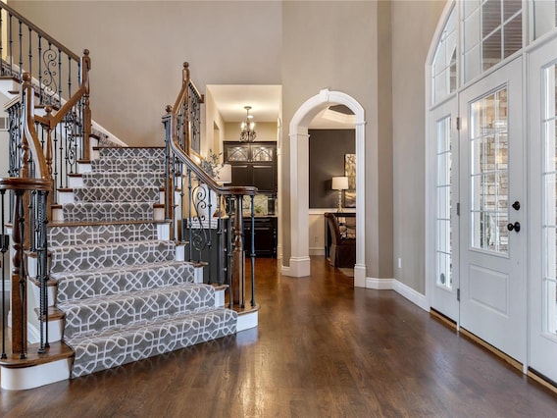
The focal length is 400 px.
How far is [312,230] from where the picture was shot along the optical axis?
9551mm

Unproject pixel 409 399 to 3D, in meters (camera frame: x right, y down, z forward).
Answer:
(0.74, 1.08, 2.31)

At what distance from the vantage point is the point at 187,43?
7.21 meters

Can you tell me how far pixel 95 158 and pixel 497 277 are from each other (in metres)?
4.63

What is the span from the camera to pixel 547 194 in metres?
2.59

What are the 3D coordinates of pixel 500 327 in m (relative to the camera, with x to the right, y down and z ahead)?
(1.64, 0.87, 3.02)

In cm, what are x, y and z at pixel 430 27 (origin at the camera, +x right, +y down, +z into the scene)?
(161, -193, 433)

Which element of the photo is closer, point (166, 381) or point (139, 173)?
point (166, 381)

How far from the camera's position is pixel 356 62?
5760 mm

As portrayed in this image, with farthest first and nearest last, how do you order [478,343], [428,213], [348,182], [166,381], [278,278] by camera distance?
1. [348,182]
2. [278,278]
3. [428,213]
4. [478,343]
5. [166,381]

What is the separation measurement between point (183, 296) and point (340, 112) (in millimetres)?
6882

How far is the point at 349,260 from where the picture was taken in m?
7.46

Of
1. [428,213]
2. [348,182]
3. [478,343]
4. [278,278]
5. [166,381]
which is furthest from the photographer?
[348,182]

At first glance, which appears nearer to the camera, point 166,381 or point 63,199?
point 166,381

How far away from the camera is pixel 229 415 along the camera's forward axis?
2.12 m

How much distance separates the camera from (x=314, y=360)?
9.52ft

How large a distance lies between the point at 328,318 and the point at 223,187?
167 cm

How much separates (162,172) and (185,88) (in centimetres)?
112

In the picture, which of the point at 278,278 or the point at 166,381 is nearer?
the point at 166,381

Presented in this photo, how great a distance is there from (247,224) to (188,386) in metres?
6.94

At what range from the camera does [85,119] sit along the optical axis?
4.97m

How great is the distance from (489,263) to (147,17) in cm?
680

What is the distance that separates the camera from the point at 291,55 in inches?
252
